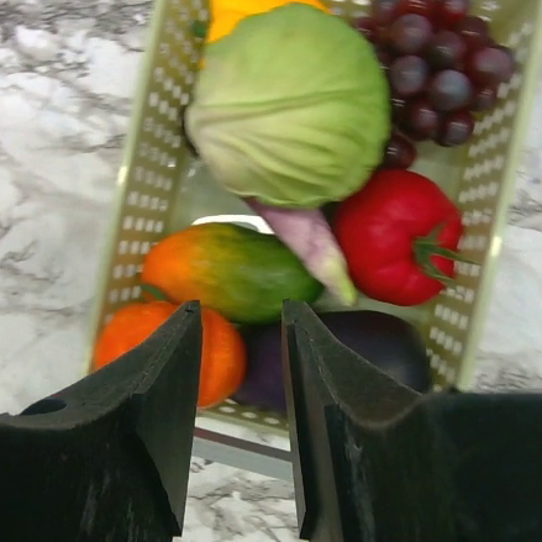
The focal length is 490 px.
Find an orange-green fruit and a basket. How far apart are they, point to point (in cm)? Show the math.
Orange-green fruit: pixel (230, 267), depth: about 28.7 cm
Basket: pixel (164, 193), depth: about 33.2 cm
Offset across the image: about 6.9 cm
Depth offset = 33.2 - 28.7 = 4.5 cm
Distance = sqrt(offset across the image^2 + depth offset^2) = sqrt(6.9^2 + 4.5^2) = 8.2 cm
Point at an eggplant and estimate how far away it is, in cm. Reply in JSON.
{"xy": [384, 338], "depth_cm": 27.3}
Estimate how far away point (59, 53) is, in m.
0.366
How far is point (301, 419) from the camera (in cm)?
10.5
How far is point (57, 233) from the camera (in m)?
0.368
